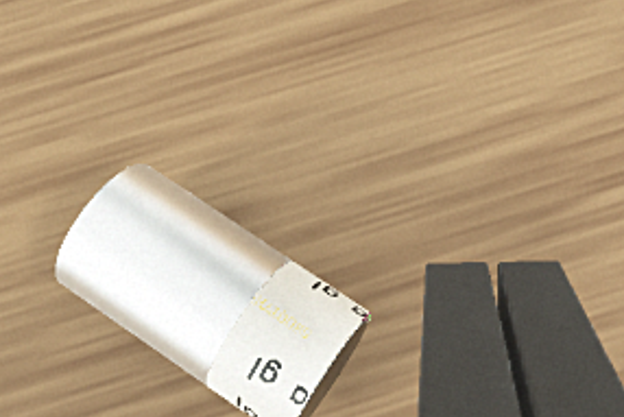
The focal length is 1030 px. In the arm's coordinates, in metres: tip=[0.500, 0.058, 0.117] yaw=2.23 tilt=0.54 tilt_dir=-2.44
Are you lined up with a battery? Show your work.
Battery: pixel (210, 298)
Going straight down, the gripper lands at: (466, 364)
Gap right in the image ~ -0.043 m
Gap up in the image ~ 0.012 m
Image right, in the arm's axes = (cos(yaw), sin(yaw)) = (cos(2.23), sin(2.23)) = (-0.612, 0.790)
Image up, in the arm's axes = (-sin(yaw), cos(yaw)) = (-0.790, -0.612)
Move = gap right * image right + gap up * image up = -0.043 * (-0.612, 0.790) + 0.012 * (-0.790, -0.612) = (0.017, -0.041) m
Target = tip + move = (0.500, 0.058) + (0.017, -0.041) = (0.517, 0.017) m
Length of the move = sqrt(0.017**2 + (-0.041)**2) = 0.044 m
Lined up (within 0.02 m)? 0.044 >= 0.02, so no
